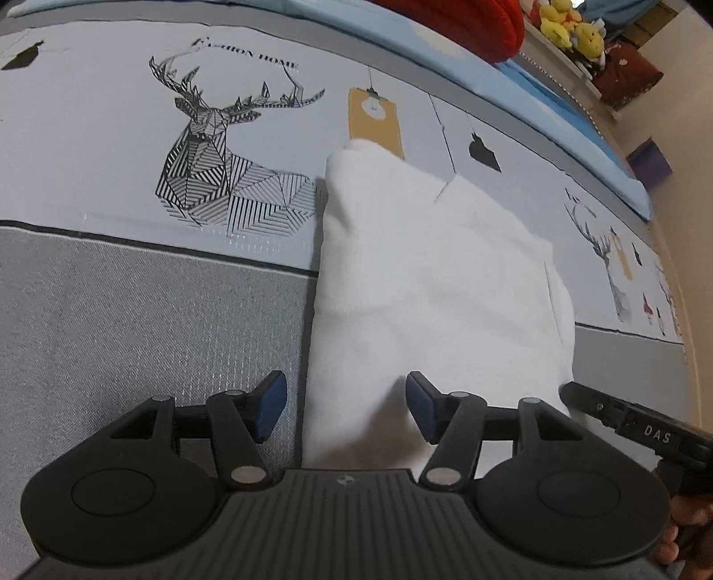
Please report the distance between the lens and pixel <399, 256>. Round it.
0.20 metres
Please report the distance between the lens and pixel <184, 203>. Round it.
0.20 metres
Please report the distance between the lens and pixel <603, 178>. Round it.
0.65 metres
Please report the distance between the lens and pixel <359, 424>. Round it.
0.16 metres
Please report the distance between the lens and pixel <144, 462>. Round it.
0.06 metres
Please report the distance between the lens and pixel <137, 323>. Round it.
0.16 metres
